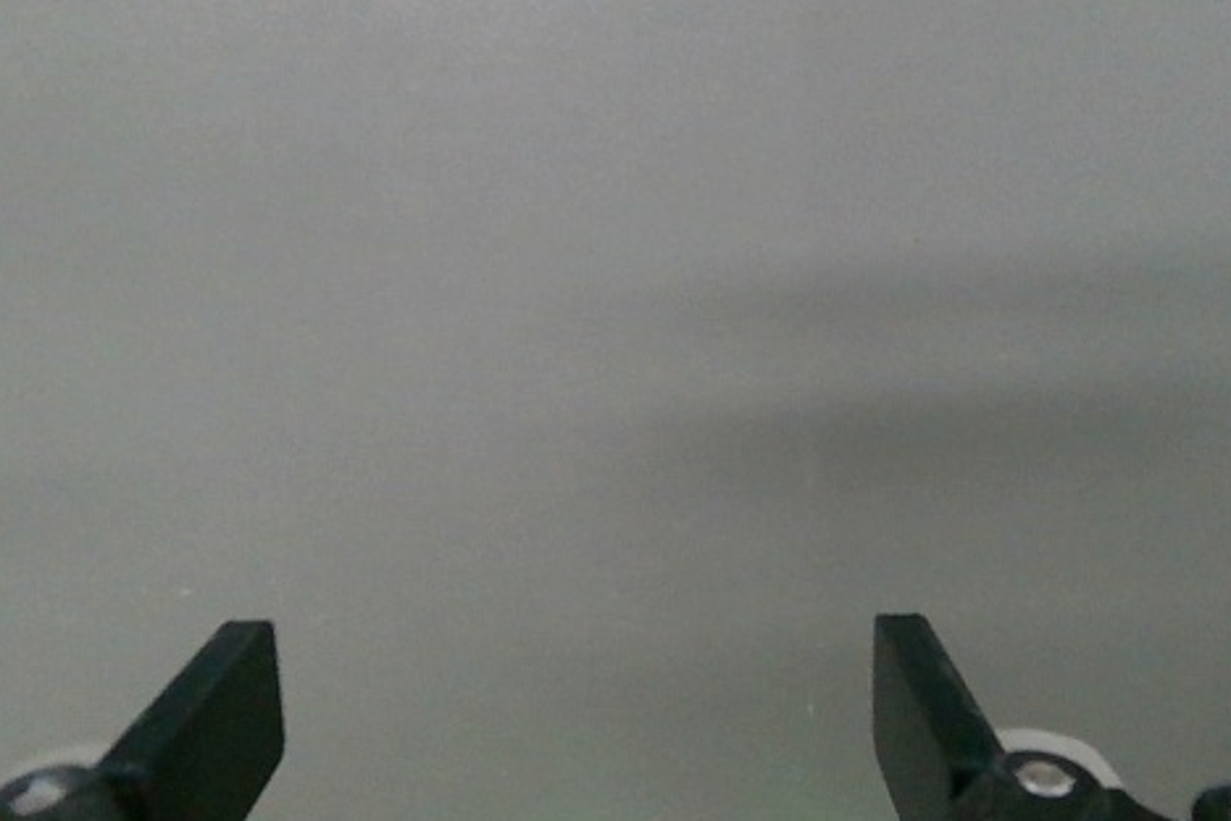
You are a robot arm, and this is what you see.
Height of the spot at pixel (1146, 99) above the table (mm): 0
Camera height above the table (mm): 552
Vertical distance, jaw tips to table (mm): 407
